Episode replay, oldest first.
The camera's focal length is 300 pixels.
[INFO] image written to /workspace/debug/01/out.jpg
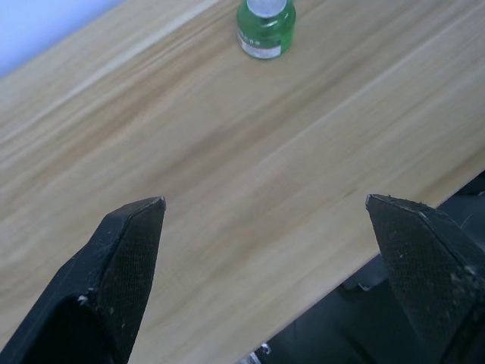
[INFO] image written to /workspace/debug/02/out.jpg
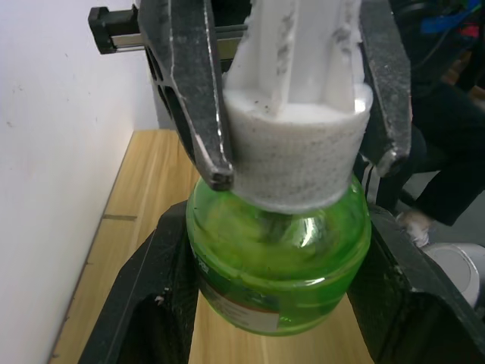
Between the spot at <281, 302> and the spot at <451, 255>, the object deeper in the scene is the spot at <451, 255>.
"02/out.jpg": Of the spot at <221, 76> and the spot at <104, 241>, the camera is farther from the spot at <104, 241>.
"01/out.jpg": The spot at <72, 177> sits 0.239 m from the camera.
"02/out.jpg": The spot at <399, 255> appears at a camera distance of 0.062 m.
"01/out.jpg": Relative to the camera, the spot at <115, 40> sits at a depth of 0.264 m.
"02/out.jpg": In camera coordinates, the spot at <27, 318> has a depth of 0.243 m.
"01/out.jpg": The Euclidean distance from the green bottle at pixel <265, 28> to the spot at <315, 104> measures 0.068 m.
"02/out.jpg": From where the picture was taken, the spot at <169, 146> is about 0.522 m away.
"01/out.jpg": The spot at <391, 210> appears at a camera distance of 0.090 m.
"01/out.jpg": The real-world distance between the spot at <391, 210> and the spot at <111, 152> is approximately 0.215 m.
